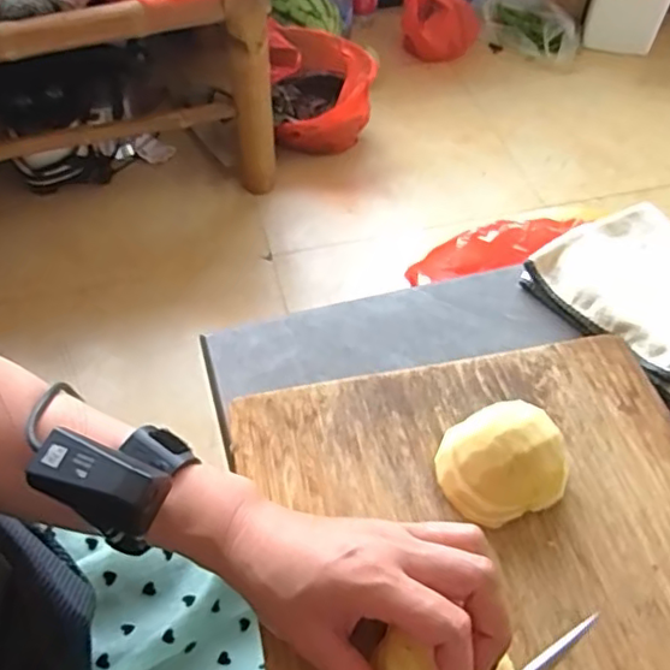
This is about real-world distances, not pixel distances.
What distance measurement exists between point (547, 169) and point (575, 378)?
3.662 feet

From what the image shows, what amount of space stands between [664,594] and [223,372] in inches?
11.78

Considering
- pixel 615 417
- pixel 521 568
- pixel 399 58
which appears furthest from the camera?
pixel 399 58

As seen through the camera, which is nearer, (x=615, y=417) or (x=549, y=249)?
(x=615, y=417)

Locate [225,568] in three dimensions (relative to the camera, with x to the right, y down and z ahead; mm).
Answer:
(-57, 120, 362)

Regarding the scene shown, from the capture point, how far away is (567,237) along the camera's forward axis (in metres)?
0.560

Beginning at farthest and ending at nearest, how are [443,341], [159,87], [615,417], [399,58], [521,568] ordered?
[399,58], [159,87], [443,341], [615,417], [521,568]

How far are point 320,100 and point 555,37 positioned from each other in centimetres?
59.6

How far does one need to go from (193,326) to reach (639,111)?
112.9 cm

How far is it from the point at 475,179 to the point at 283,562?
4.163 ft

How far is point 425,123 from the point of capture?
167.4 centimetres

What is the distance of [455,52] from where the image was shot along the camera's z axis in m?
1.703

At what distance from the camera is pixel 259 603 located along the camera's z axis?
1.164 ft

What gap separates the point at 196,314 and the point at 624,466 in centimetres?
93.8

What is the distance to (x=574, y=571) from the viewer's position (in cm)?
40.7

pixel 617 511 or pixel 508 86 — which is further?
pixel 508 86

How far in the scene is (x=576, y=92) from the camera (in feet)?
5.451

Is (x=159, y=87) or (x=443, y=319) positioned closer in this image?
(x=443, y=319)

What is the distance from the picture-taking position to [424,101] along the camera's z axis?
170.5cm

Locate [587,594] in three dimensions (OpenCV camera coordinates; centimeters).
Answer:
(13.5, 13.9, 39.9)

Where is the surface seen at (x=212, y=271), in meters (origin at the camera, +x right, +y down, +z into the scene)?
(-0.246, -0.127, 1.359)

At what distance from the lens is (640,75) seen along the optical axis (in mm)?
1709

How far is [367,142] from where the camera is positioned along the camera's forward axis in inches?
61.84
